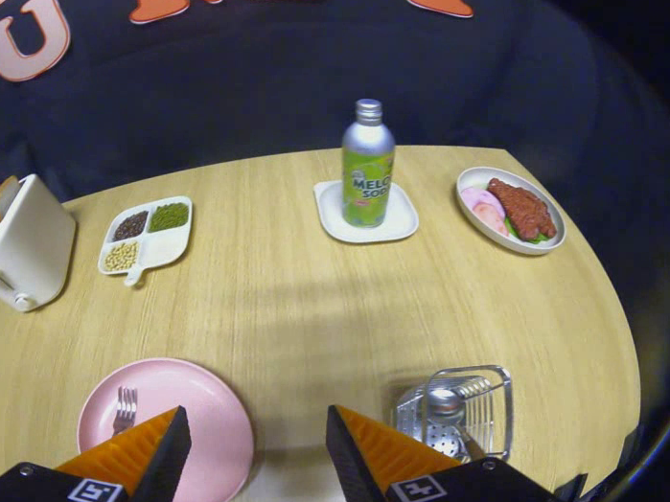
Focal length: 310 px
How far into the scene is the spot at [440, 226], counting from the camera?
45.9 centimetres
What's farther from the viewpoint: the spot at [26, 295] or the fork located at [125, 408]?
the spot at [26, 295]
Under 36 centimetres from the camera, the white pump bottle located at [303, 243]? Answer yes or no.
not visible
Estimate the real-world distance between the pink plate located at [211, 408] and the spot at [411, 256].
32.2 centimetres
